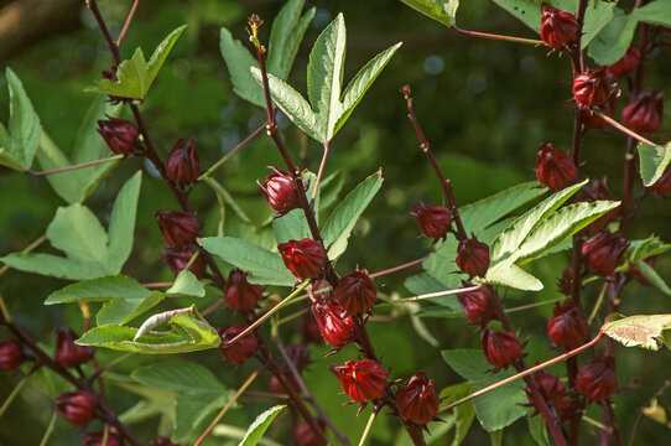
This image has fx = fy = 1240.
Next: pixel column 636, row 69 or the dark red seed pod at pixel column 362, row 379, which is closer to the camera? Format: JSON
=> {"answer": "dark red seed pod at pixel column 362, row 379"}
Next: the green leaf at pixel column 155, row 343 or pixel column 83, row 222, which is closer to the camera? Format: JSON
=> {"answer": "green leaf at pixel column 155, row 343"}
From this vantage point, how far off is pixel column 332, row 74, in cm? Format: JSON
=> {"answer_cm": 81.2}
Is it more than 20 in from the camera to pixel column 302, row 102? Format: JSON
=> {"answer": true}
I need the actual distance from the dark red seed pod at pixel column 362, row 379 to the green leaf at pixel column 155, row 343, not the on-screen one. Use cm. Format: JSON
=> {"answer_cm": 13.2}
